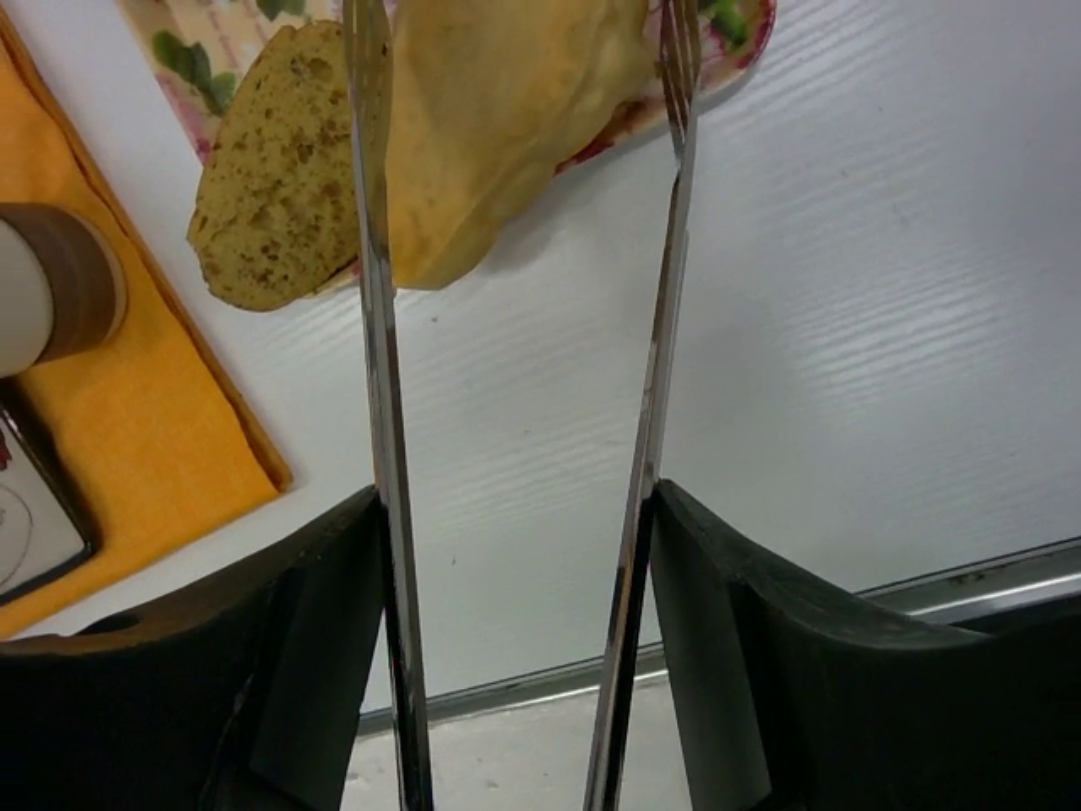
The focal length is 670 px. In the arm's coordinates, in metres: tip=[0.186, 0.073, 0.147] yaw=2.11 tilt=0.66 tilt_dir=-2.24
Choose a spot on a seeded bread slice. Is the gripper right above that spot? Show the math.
Seeded bread slice: at (279, 186)
Spot straight below the gripper: (613, 380)
Offset right in the picture ≈ -0.113 m
Offset up in the picture ≈ 0.074 m
Picture right, in the arm's axes = (cos(yaw), sin(yaw)) = (cos(2.11), sin(2.11)) = (-0.513, 0.858)
Picture up, in the arm's axes = (-sin(yaw), cos(yaw)) = (-0.858, -0.513)
Move = offset right * picture right + offset up * picture up = -0.113 * (-0.513, 0.858) + 0.074 * (-0.858, -0.513) = (-0.006, -0.135) m
Target = tip + move = (0.186, 0.073) + (-0.006, -0.135) = (0.180, -0.062) m
Length of the move = sqrt((-0.006)^2 + (-0.135)^2) = 0.135 m
Lined up (within 0.02 m)? 0.135 >= 0.02, so no
